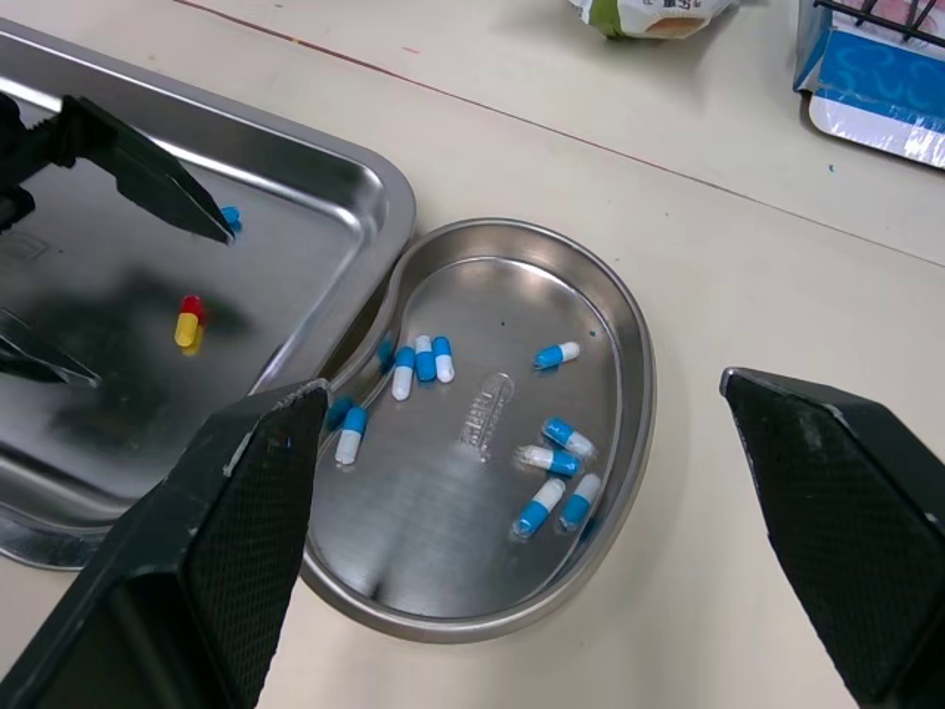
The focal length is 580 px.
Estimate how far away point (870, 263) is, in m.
0.302
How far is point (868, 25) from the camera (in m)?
0.356
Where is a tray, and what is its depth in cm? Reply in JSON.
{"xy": [415, 554], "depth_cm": 19.1}
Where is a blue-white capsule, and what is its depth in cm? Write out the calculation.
Location: (356, 420)
Opposite edges: (342, 462), (360, 407)
Span in pixels = √((360 − 342)² + (462 − 407)²) = 58 px
Real span ≈ 2.1 cm
Depth = focal length × real span ÷ span in pixels = 580 × 2.1 ÷ 58 = 21.0 cm
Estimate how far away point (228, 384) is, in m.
0.221
